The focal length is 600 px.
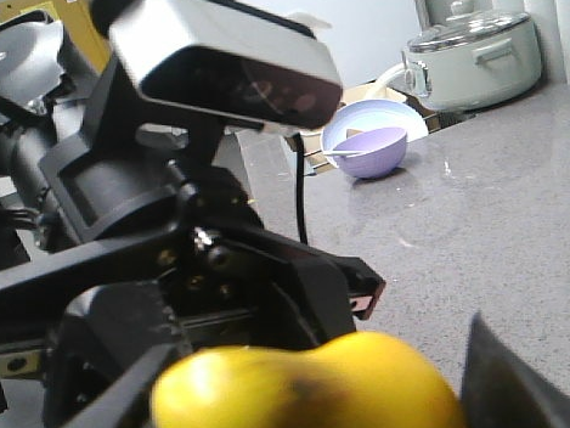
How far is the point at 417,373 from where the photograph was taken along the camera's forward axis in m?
0.095

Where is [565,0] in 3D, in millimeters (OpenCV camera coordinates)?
(466, -354, 985)

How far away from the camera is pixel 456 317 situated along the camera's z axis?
547mm

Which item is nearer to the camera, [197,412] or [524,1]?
[197,412]

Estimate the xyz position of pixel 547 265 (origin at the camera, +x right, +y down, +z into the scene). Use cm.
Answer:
(25.7, 5.1, 57.7)

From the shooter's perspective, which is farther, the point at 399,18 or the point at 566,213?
the point at 399,18

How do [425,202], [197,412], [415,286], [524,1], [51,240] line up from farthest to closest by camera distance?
[524,1] > [425,202] > [415,286] > [51,240] > [197,412]

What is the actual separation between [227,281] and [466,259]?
0.494m

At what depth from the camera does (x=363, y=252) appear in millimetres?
731

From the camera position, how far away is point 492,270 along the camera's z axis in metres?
0.602

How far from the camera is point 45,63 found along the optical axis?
0.259 metres

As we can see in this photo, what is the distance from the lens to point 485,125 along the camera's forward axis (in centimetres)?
101.1

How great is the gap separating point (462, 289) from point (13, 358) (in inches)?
19.60

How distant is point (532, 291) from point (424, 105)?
716 millimetres

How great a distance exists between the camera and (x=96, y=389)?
154mm

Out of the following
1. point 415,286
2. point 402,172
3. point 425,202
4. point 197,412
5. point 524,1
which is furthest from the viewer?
point 524,1

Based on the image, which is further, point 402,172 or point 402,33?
point 402,33

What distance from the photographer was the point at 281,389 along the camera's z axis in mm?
77

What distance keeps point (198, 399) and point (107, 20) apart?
13.3 cm

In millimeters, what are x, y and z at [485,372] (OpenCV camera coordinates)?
(32, 25, 95)

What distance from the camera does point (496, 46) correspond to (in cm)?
107.2

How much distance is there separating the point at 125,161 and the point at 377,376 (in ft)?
0.438
